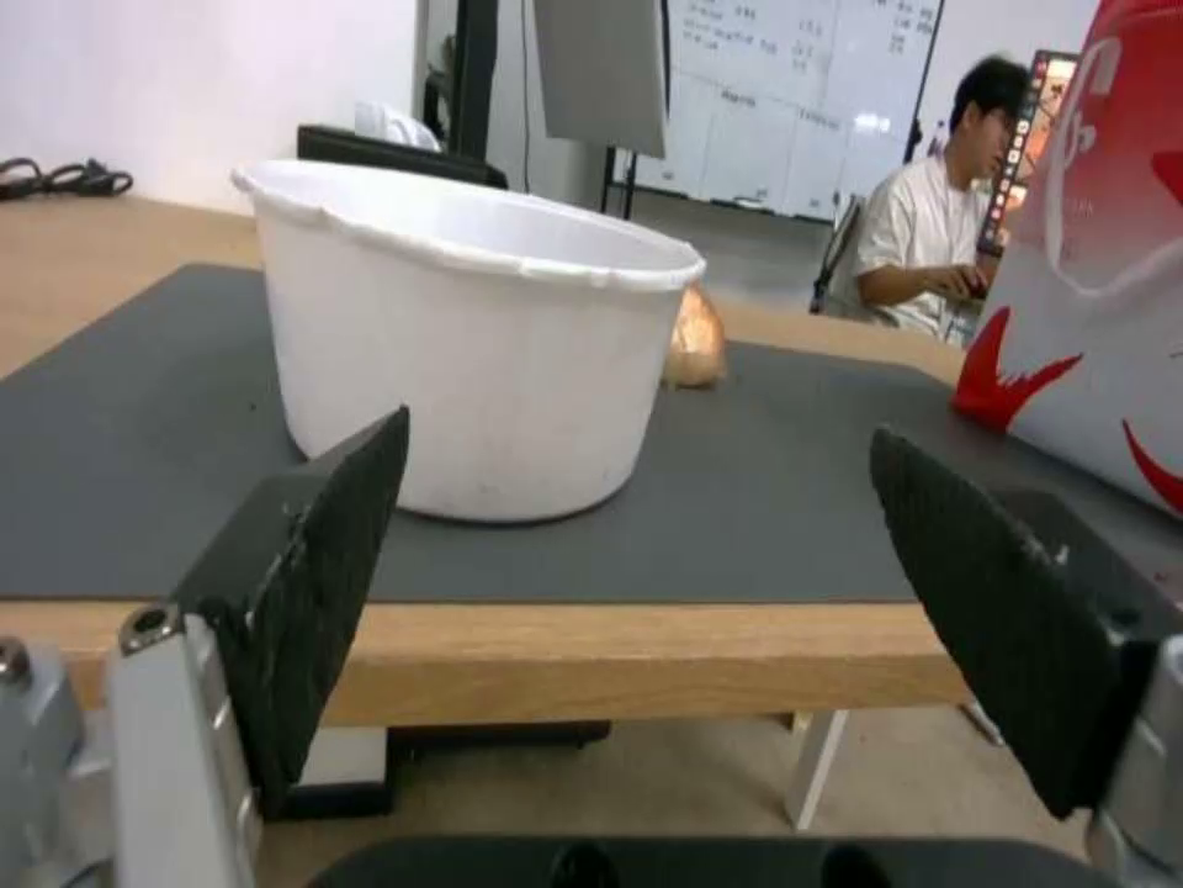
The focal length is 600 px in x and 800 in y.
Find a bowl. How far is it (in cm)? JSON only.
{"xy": [467, 359], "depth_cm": 24.0}
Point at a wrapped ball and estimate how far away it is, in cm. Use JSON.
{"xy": [696, 352], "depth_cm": 47.5}
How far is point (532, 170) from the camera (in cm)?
286.2
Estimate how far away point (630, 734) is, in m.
1.301
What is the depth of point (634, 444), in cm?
31.4
